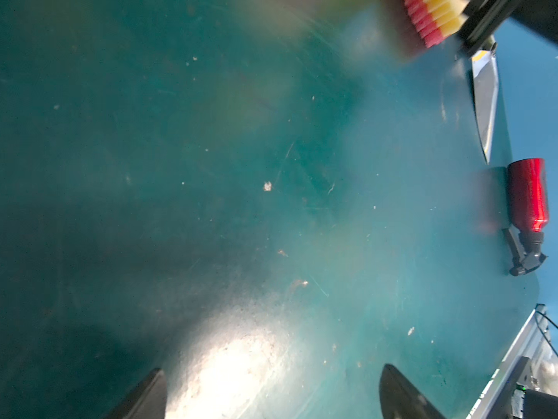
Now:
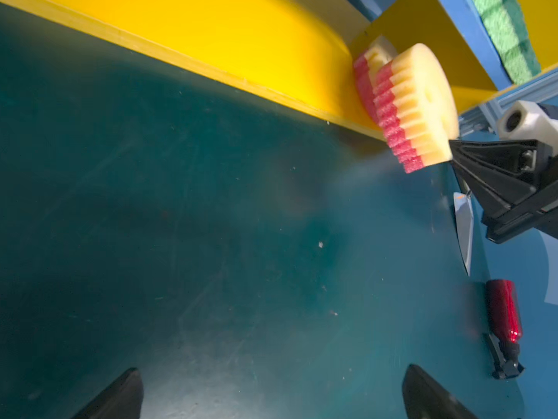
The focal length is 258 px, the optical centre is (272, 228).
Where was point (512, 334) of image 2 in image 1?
[536, 223]
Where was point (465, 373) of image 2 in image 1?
[480, 280]
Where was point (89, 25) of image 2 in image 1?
out of view
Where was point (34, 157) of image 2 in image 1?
out of view
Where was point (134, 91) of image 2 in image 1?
out of view
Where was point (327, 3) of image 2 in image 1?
out of view
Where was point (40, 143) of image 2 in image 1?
out of view
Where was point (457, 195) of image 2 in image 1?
[476, 54]
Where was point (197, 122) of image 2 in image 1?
out of view
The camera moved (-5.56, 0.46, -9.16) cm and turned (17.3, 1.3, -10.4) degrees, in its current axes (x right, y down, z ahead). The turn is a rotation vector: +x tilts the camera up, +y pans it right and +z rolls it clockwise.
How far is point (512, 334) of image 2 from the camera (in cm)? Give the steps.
In image 1: (536, 223)
Lens distortion: small, but non-square pixels can throw off triangulation
Estimated depth ≈ 50.1 cm
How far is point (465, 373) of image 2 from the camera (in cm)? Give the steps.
In image 1: (480, 280)
Lens distortion: small, but non-square pixels can throw off triangulation
Estimated depth ≈ 40.8 cm
